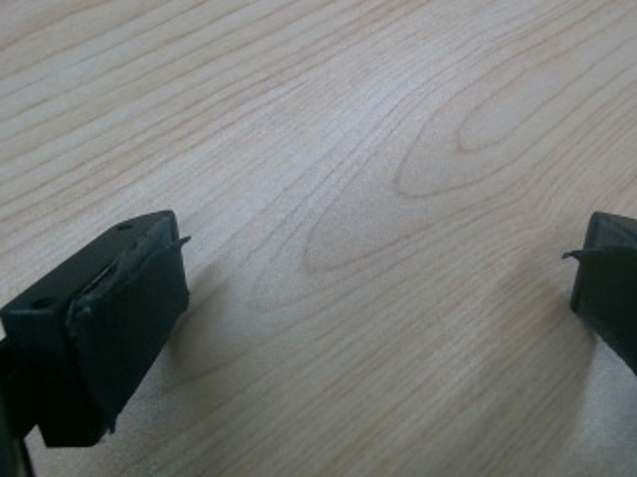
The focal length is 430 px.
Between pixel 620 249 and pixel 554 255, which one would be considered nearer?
pixel 620 249

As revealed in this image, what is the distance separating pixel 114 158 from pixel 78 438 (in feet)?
0.26

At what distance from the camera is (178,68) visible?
0.13 meters

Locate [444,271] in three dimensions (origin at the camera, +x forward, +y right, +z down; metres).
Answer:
(0.105, 0.031, 0.008)

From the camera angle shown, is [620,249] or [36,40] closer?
[620,249]

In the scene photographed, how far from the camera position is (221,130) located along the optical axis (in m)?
0.12

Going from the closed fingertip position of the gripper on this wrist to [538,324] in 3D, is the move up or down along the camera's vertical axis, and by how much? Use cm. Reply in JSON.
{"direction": "down", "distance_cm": 1.9}

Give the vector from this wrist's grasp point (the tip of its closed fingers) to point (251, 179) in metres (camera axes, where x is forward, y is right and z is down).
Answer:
(0.007, -0.035, -0.018)

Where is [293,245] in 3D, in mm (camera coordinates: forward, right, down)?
(110, -6, 2)

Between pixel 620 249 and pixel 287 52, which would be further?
pixel 287 52

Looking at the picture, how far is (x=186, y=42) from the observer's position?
0.14m

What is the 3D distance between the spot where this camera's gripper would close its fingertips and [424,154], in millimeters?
28

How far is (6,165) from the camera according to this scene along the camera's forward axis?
122 mm

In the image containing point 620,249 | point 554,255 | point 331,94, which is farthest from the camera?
point 331,94

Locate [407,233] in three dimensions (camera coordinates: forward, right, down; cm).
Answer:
(10.9, 2.3, -0.1)

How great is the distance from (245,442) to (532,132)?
10.8 centimetres

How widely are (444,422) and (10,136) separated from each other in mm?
137

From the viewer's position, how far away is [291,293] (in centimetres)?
10.6

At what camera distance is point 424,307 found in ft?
0.34

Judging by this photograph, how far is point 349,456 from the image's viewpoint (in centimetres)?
9.4

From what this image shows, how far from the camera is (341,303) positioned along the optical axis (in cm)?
10.5

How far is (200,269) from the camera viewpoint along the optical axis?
11.0cm

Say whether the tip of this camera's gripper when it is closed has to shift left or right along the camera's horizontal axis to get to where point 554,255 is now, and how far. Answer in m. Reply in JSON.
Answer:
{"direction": "right", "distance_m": 0.042}

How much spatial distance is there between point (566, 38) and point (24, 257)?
165 millimetres

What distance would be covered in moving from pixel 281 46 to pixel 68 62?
0.06m

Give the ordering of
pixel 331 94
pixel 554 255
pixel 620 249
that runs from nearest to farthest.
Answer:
pixel 620 249 < pixel 554 255 < pixel 331 94
